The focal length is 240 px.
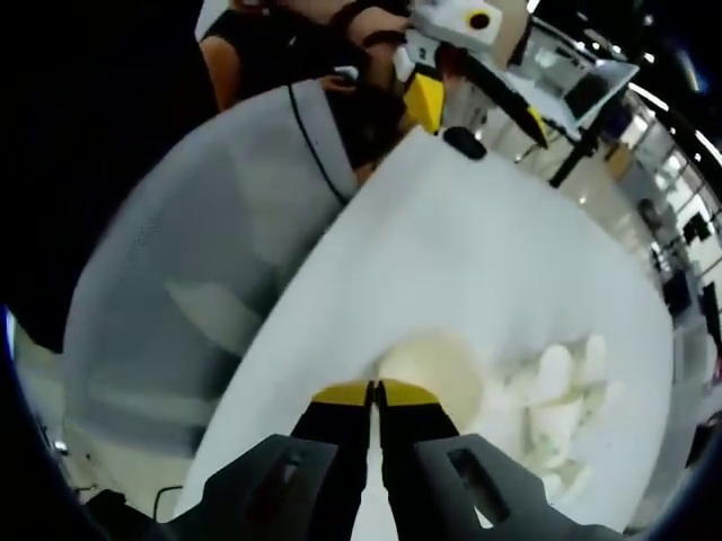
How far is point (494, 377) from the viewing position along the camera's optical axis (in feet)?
0.77

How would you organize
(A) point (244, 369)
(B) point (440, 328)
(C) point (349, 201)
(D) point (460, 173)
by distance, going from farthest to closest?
1. (D) point (460, 173)
2. (C) point (349, 201)
3. (B) point (440, 328)
4. (A) point (244, 369)

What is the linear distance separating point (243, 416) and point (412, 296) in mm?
228

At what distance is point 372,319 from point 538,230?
1.101ft

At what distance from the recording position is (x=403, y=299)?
0.26 m

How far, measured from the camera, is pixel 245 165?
17.9 cm

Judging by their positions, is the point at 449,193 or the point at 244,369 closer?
the point at 244,369

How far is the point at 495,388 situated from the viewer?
23.0 centimetres

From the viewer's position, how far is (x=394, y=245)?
0.29m

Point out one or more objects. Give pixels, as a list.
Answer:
- single cup [440, 371]
- grey mesh chair [192, 282]

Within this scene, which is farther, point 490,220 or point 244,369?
point 490,220

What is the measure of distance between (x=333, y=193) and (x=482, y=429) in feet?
1.13

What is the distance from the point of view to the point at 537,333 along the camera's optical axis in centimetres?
26.5

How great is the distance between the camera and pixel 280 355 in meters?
0.22

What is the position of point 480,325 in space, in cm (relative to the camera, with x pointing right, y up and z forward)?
(12.5, -5.9, 26.1)

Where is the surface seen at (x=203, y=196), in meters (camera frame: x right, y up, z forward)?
(-0.146, 0.068, 0.157)

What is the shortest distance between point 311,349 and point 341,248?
0.12 m

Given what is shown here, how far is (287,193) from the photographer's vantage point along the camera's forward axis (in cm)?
23.8
